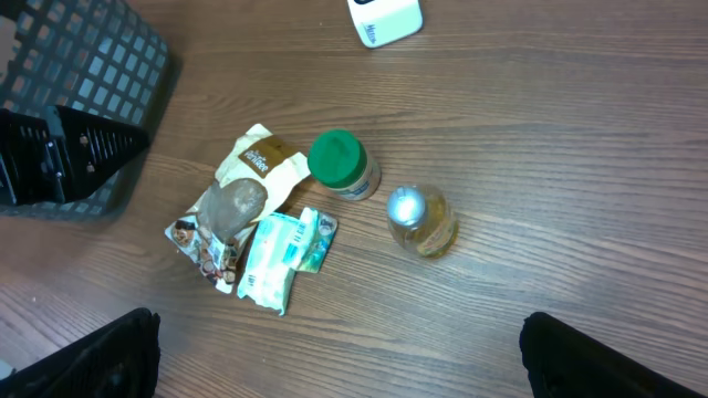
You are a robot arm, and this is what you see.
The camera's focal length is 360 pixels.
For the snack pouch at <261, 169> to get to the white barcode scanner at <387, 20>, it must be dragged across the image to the right.
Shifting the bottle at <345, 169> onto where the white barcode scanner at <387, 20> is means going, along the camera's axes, 56 mm to the right, 210 mm up and 86 mm forward.
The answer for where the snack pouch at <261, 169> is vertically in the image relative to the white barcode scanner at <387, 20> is down.
